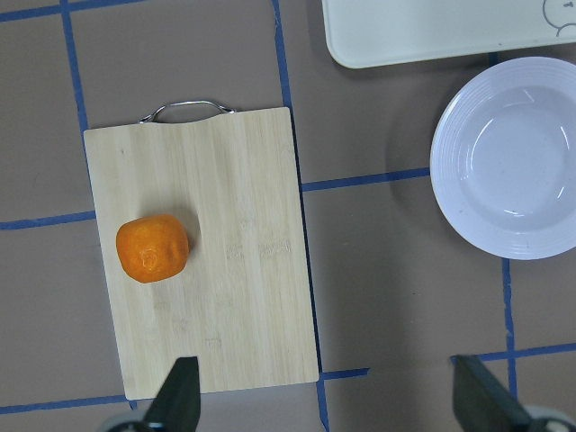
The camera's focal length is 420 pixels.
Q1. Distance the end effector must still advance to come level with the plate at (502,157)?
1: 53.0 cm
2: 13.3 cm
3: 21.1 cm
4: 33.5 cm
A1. 4

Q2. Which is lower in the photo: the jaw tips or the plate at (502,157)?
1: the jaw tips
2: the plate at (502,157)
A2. 1

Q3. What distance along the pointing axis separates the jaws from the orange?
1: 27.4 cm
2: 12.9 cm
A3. 1

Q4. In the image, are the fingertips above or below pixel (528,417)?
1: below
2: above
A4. 2

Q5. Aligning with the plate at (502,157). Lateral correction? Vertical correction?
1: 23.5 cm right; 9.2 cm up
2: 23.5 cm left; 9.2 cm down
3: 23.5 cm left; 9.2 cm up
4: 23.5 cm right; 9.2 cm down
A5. 1

